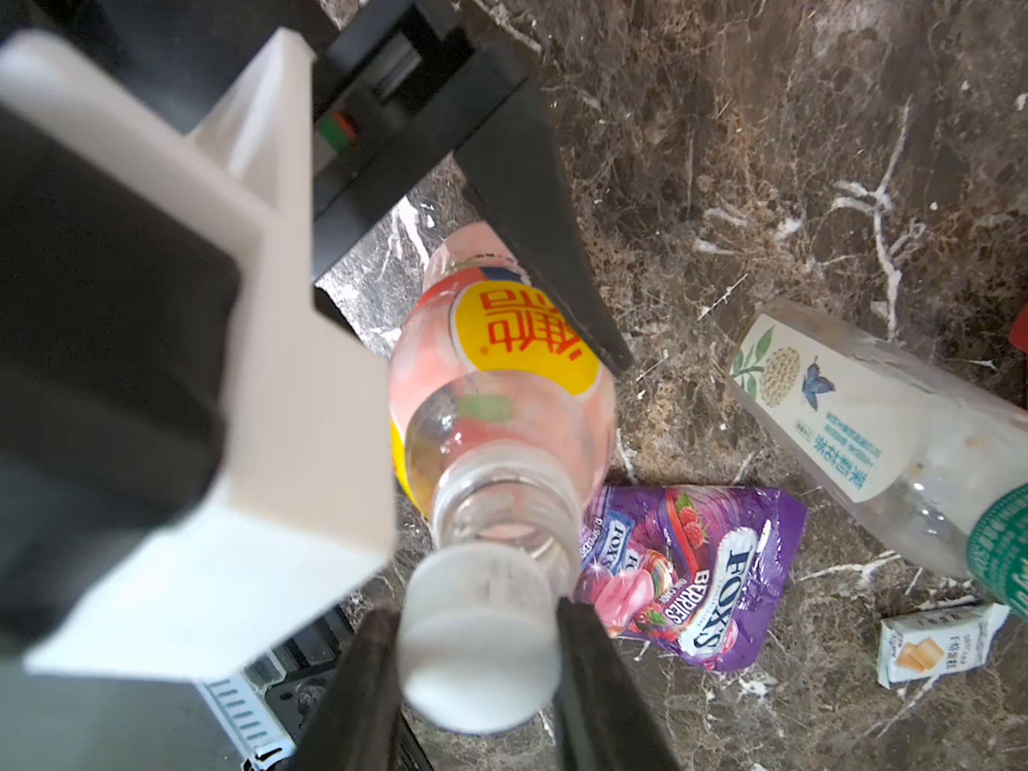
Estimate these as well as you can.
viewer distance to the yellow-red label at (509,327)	13.1 cm
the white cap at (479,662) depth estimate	8.2 cm
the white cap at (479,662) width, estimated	2.6 cm
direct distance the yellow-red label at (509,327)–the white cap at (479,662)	7.1 cm
